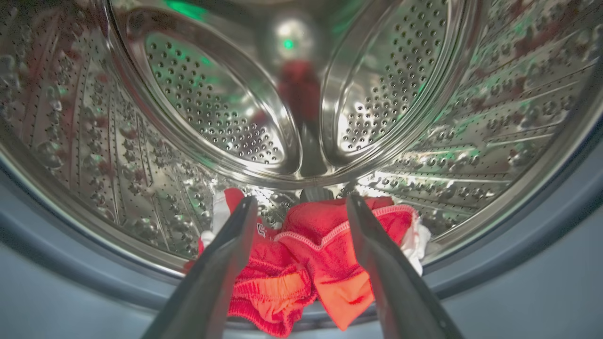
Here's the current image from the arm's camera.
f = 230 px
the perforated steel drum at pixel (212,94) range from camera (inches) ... 14.2
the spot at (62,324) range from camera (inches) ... 4.3
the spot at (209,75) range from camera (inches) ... 13.7
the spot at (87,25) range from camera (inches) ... 10.5
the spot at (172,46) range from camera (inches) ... 12.7
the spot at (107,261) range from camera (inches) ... 5.8
